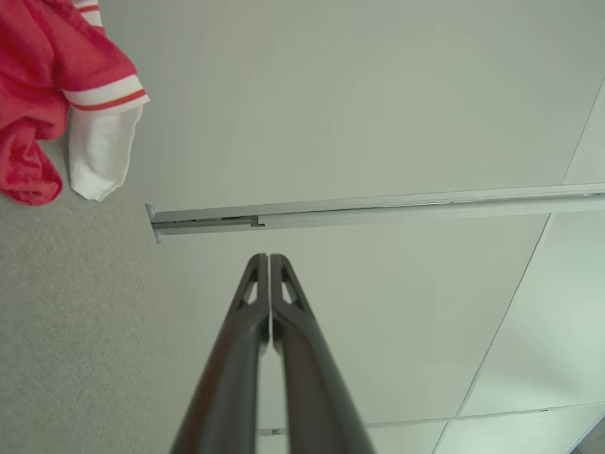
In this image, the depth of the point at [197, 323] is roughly 36.6 in.
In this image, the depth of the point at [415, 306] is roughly 39.8 in.
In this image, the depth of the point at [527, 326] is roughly 44.4 in.
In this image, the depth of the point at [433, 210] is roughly 32.7 in.
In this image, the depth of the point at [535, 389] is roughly 52.9 in.
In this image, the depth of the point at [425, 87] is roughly 26.9 in.
